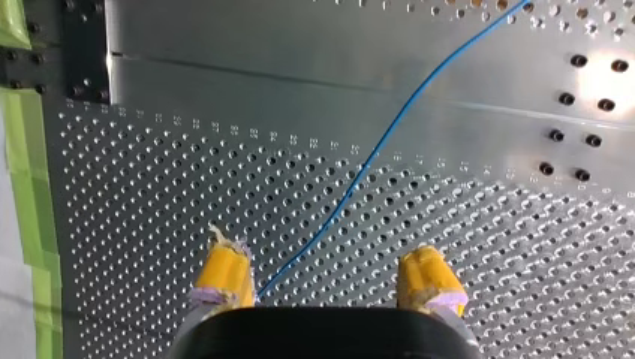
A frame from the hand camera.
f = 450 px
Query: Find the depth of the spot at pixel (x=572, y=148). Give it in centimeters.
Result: Its depth is about 38 centimeters.
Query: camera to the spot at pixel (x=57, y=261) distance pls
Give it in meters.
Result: Estimated at 0.54 meters.
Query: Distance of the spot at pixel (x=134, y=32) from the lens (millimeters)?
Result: Looks like 428 millimeters.
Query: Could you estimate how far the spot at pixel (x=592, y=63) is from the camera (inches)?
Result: 14 inches, roughly.
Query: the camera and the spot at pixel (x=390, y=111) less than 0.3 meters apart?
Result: no
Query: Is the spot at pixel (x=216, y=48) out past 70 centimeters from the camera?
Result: no
